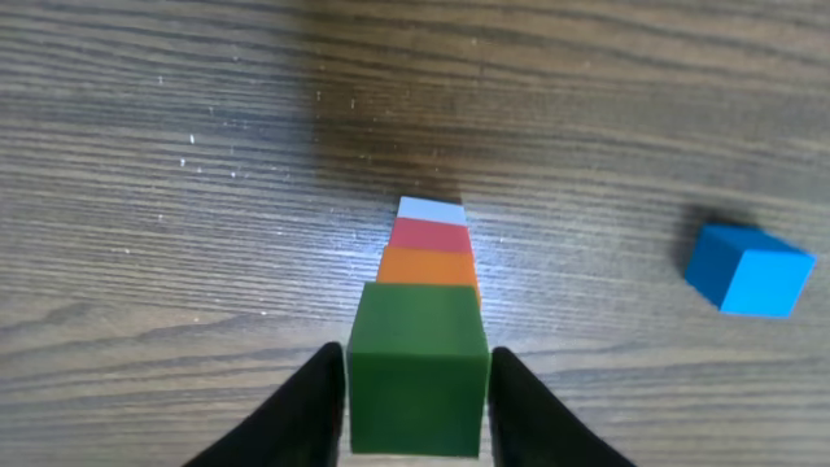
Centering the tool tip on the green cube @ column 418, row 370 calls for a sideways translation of 0.001 m to the right.
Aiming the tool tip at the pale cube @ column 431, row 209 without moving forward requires 0.005 m to the right and 0.006 m up.
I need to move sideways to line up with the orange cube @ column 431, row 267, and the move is 0.004 m to the right.
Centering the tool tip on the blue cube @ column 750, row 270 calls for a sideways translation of 0.121 m to the right.
